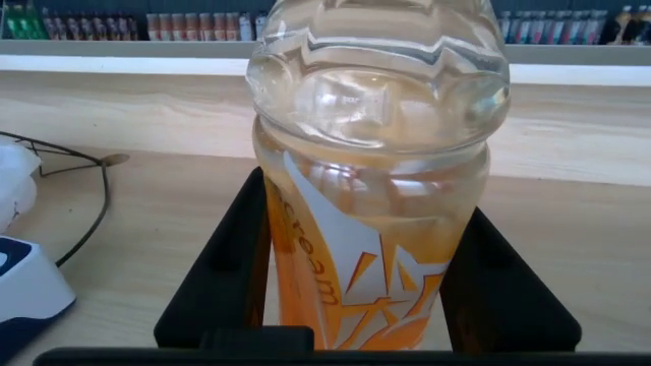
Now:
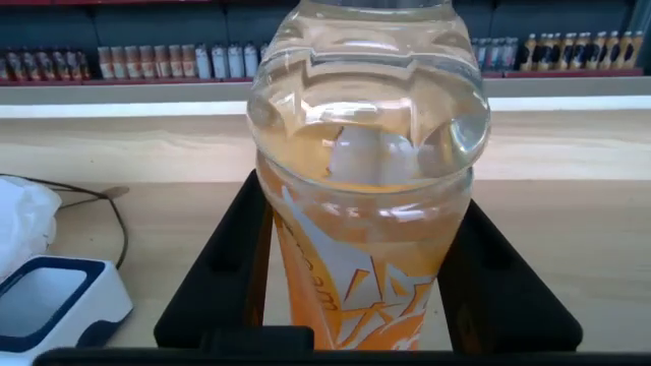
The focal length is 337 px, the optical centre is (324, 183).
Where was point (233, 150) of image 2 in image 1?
[235, 121]
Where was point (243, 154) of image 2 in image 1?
[244, 125]
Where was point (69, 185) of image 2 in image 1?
[68, 149]
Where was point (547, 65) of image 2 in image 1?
[642, 44]
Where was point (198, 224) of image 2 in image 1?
[184, 203]
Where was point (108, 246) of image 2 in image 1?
[81, 219]
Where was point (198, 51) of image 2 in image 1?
[242, 19]
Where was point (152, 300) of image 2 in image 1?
[102, 290]
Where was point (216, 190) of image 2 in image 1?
[214, 164]
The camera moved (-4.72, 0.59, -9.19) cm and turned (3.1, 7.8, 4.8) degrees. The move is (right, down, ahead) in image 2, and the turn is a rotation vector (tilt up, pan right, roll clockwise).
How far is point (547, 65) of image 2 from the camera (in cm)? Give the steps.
Match in image 1: (642, 44)
Lens distortion: small
Corrected for the turn = (642, 44) rotated by (-3.1, -7.8, -4.8) degrees = (550, 57)
Shift in y = 57 - 65 = -8 px, too small to triangulate
Depth ≈ 149.5 cm
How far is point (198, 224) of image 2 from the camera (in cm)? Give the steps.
Match in image 1: (184, 203)
Lens distortion: small
Corrected for the turn = (184, 203) rotated by (-3.1, -7.8, -4.8) degrees = (129, 238)
Shift in x = 129 - 198 = -69 px
Pixels from centre = 129 - 324 = -195 px
Depth = (focal length * move right - pixels from centre * move ahead) / shift = (337 * (-4.72) - (-195) * (-9.19)) / (-69) = (-1590.64 - 1792.05) / (-69) = -3382.69 / (-69) = 49.0 cm
